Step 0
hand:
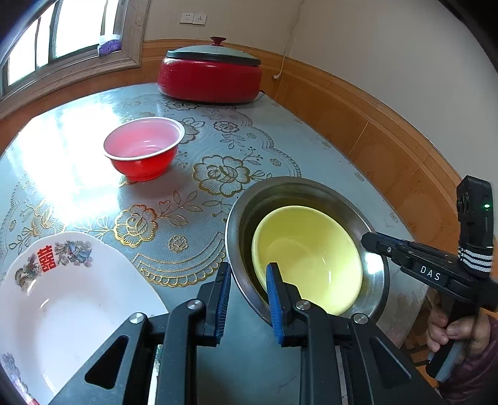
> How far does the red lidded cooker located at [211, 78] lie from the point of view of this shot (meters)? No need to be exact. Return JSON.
{"result_m": 0.39}
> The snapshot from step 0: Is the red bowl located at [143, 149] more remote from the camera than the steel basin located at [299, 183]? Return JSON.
{"result": true}
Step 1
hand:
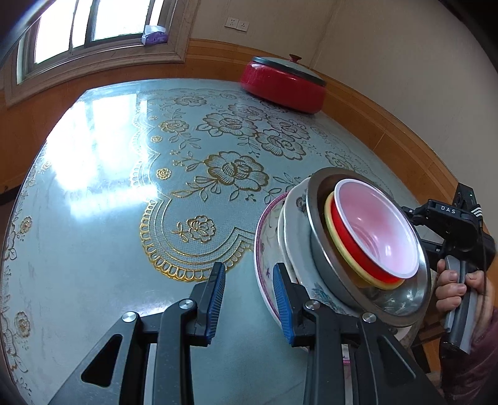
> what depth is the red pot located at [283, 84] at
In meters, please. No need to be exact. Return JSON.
{"result_m": 0.50}
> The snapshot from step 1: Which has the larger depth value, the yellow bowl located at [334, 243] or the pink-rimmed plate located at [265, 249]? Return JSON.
{"result": "pink-rimmed plate"}
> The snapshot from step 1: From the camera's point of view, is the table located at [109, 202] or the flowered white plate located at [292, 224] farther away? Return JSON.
{"result": "table"}
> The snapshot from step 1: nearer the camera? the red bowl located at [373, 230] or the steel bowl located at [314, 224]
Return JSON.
{"result": "steel bowl"}
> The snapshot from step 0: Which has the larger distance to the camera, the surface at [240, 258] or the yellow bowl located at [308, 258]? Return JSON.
{"result": "yellow bowl located at [308, 258]"}
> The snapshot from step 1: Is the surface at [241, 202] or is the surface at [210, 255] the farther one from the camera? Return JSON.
{"result": "surface at [241, 202]"}
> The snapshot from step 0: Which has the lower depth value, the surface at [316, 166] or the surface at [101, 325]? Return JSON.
{"result": "surface at [101, 325]"}
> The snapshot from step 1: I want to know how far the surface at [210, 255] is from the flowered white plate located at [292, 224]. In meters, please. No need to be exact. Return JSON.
{"result_m": 0.08}
